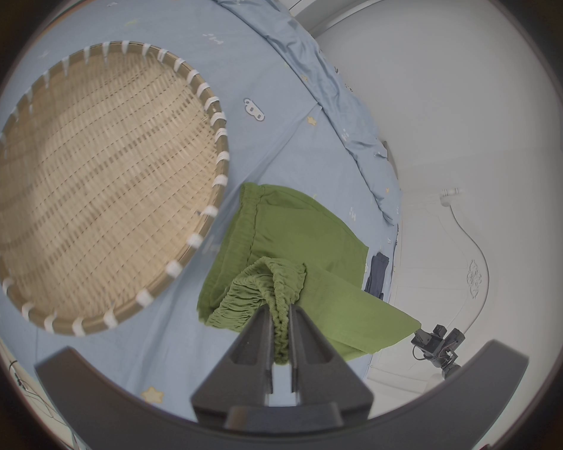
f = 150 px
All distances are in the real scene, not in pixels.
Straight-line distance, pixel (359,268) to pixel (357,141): 45.8 centimetres.
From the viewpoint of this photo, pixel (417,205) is 100.5 centimetres away.
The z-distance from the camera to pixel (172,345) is 13.5 centimetres.
